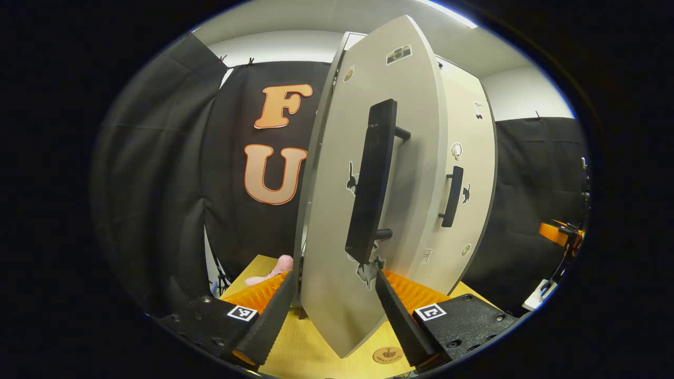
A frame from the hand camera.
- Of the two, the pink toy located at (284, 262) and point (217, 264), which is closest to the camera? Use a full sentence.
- The nearer to the camera, of the pink toy located at (284, 262) and point (217, 264), is the pink toy located at (284, 262).
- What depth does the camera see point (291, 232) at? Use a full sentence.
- The camera sees point (291, 232) at a depth of 789 millimetres.
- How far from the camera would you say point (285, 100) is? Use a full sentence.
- Point (285, 100) appears at a camera distance of 687 millimetres.
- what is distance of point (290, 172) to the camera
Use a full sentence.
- The distance from the camera to point (290, 172) comes out to 736 millimetres.
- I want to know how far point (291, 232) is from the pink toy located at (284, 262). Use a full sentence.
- Point (291, 232) and the pink toy located at (284, 262) sit about 355 millimetres from each other.
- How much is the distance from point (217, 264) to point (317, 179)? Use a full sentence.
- Going straight from point (217, 264) to point (317, 179) covers 861 millimetres.
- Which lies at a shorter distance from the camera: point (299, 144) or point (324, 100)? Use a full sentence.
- Depth-wise, of point (299, 144) and point (324, 100), the nearer is point (324, 100).
